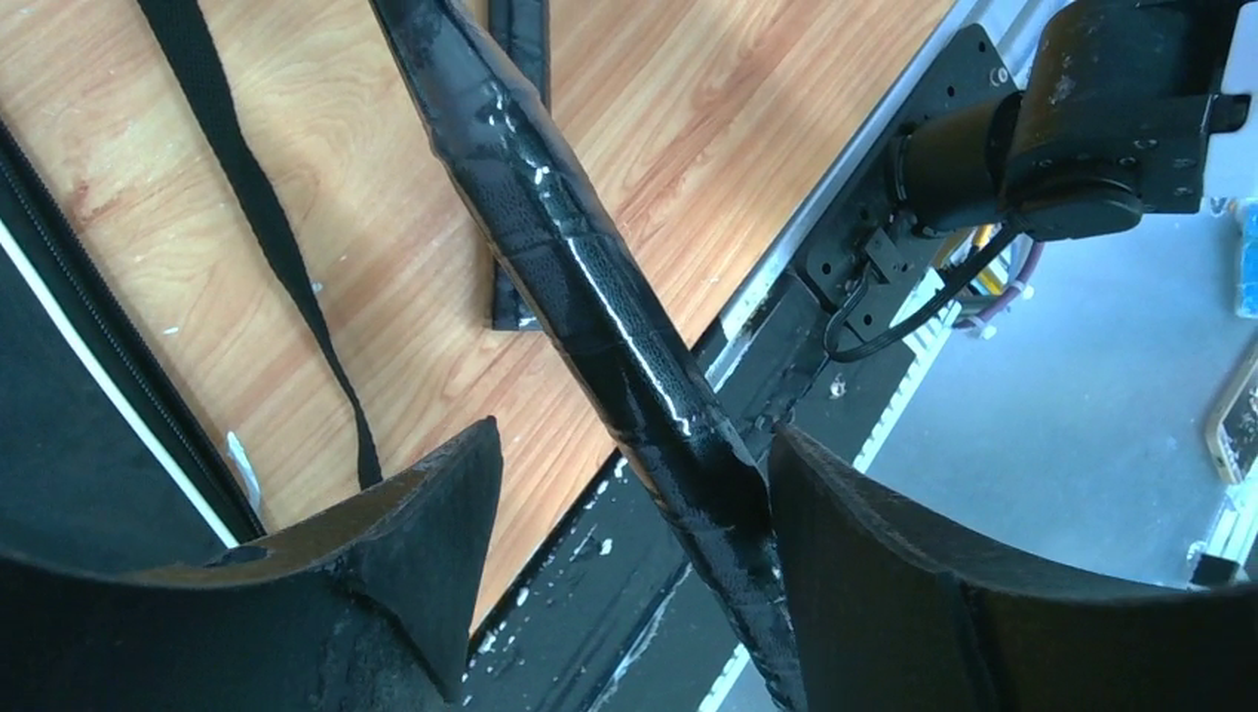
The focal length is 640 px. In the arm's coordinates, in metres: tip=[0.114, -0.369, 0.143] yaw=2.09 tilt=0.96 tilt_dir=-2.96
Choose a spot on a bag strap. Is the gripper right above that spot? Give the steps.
Bag strap: pixel (220, 129)
Spot straight below the gripper: (634, 437)
Error right in the picture: about -0.100 m
Error up in the picture: about 0.095 m
Picture right, in the arm's axes = (cos(yaw), sin(yaw)) = (cos(2.09), sin(2.09)) = (-0.496, 0.868)
Picture up, in the arm's axes = (-sin(yaw), cos(yaw)) = (-0.868, -0.496)
Move = error right * picture right + error up * picture up = -0.100 * (-0.496, 0.868) + 0.095 * (-0.868, -0.496) = (-0.033, -0.134) m
New position = tip + move = (0.114, -0.369) + (-0.033, -0.134) = (0.081, -0.503) m
Distance to move = sqrt((-0.033)^2 + (-0.134)^2) = 0.138 m
Lined up (within 0.02 m)? 0.138 >= 0.02, so no
